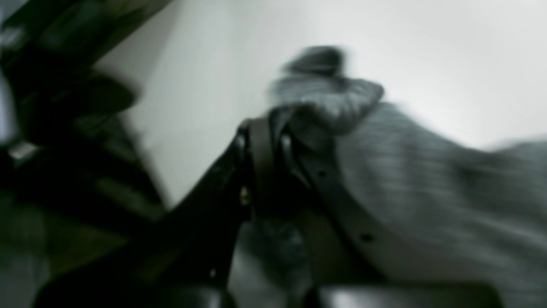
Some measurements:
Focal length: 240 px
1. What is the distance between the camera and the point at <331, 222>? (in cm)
6.5 cm
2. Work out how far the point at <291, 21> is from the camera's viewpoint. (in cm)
27.3 cm
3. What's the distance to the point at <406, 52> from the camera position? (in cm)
22.2 cm
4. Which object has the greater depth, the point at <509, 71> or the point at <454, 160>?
the point at <509, 71>
